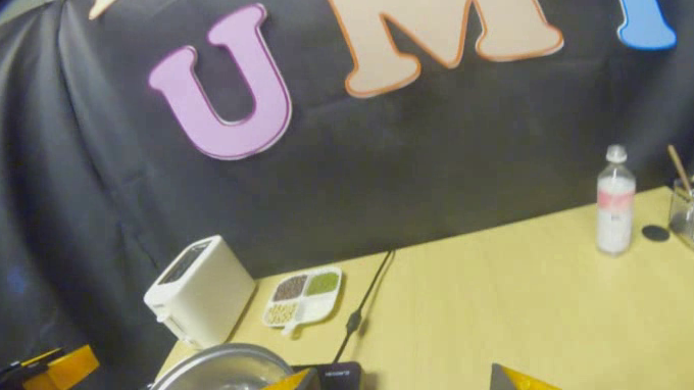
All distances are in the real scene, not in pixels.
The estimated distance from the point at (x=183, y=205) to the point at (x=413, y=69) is 21.3 inches.
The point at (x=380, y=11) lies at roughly 16.7 inches from the camera.
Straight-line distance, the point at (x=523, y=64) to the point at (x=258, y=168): 19.6 inches.
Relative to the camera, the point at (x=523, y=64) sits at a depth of 16.8 inches.
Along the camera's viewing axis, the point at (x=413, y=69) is 18.3 inches out.
